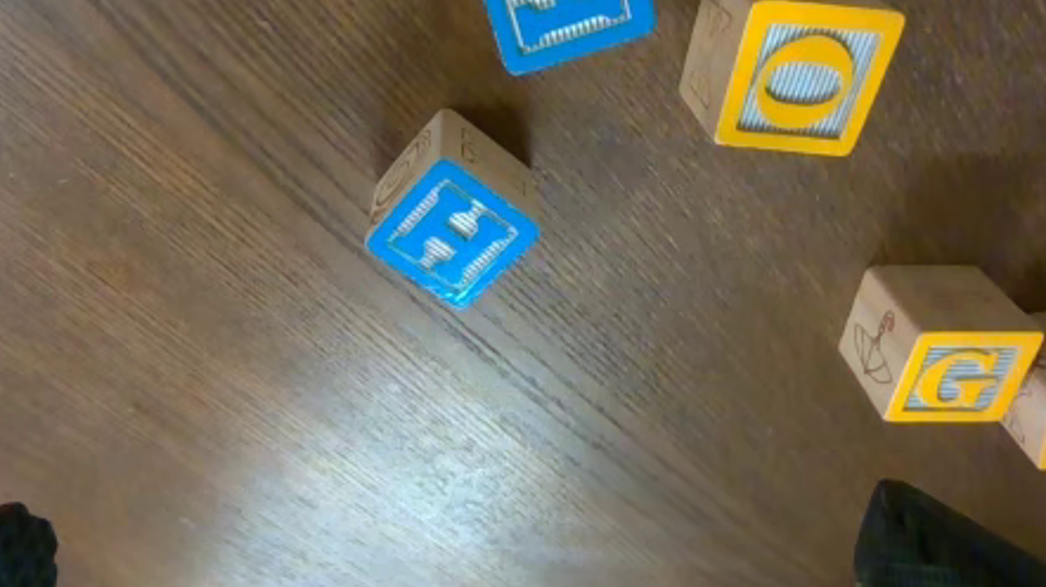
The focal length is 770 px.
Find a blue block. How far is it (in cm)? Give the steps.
Location: (455, 233)
Opposite edges: (403, 199), (501, 273)
Size in the image = √((501 - 403)² + (273 - 199)²) = 123 px
Actual size ≈ 2.9 cm
Distance from the camera = focal length · actual size / size in the image = 770 · 2.9 / 123 = 18.2 cm
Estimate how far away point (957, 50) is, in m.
0.178
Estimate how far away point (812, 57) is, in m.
0.150
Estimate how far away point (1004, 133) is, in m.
0.189
